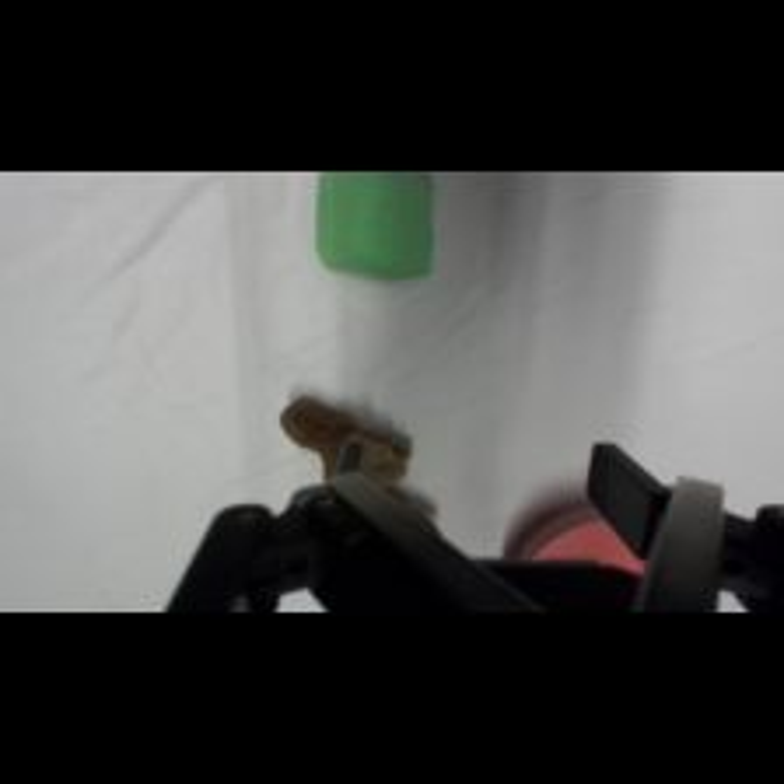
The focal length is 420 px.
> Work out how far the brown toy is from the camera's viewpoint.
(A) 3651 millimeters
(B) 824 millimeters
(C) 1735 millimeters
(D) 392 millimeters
D
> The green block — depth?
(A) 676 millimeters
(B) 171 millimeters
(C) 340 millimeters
C
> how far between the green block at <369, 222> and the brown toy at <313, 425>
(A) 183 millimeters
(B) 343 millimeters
A
